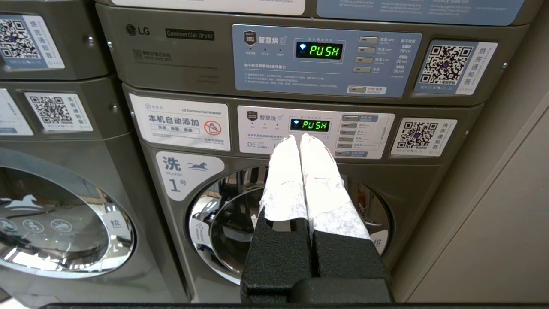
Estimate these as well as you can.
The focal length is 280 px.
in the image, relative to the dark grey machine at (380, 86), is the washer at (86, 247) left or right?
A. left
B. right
A.
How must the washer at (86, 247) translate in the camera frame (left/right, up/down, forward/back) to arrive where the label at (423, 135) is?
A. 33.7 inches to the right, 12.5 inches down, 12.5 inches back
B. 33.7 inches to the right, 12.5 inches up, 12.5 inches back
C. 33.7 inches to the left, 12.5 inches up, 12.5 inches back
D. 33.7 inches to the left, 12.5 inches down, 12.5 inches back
B.
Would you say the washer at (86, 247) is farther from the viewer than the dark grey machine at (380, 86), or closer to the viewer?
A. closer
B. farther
B.
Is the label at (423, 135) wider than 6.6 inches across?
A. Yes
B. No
B.
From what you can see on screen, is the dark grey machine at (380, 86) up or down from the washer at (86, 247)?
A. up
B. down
A.
